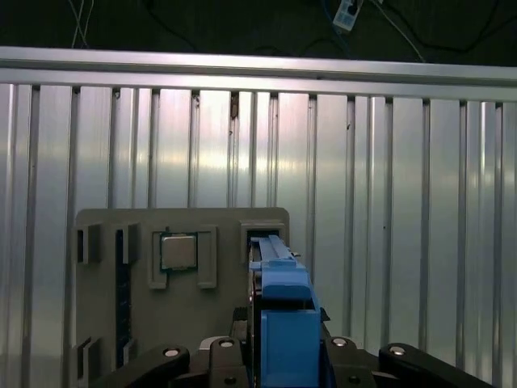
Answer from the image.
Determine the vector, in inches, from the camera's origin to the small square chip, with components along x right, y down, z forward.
(-2.9, 2.0, 11.9)
